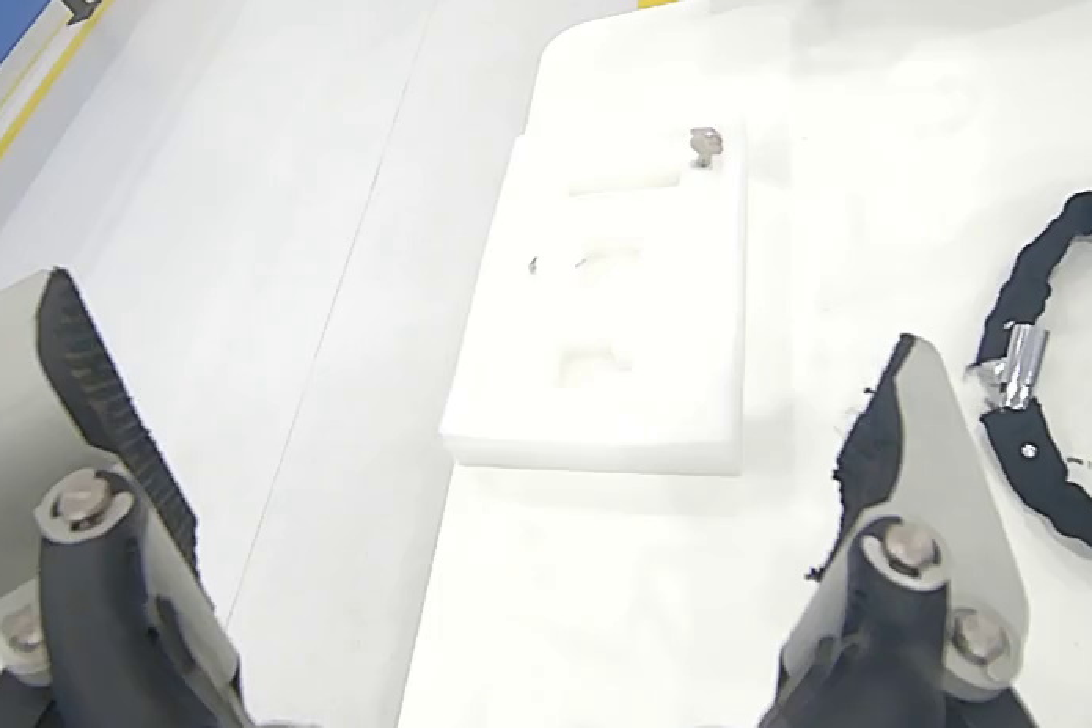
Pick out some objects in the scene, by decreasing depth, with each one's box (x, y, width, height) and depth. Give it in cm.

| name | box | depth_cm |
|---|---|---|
| white foam block | [442, 118, 306, 357] | 54.1 |
| small metal part | [991, 322, 57, 88] | 41.9 |

